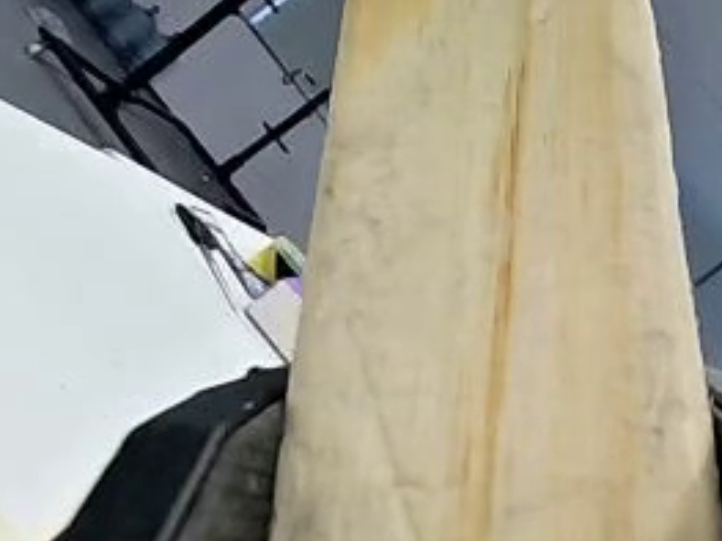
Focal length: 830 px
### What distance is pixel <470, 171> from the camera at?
9.3 cm

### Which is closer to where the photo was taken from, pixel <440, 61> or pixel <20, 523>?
pixel <440, 61>

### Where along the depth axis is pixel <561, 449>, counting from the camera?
7.3 cm

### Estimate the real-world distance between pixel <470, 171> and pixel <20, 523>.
34.0 cm

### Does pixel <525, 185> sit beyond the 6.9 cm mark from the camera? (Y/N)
Y

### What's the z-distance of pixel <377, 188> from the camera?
9.5 cm

